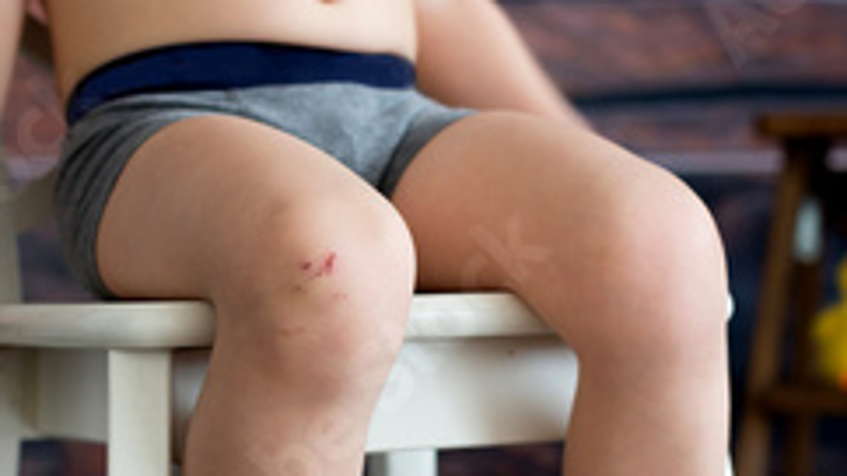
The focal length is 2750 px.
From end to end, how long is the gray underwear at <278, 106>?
The maximum extent of the gray underwear at <278, 106> is roughly 0.22 metres.
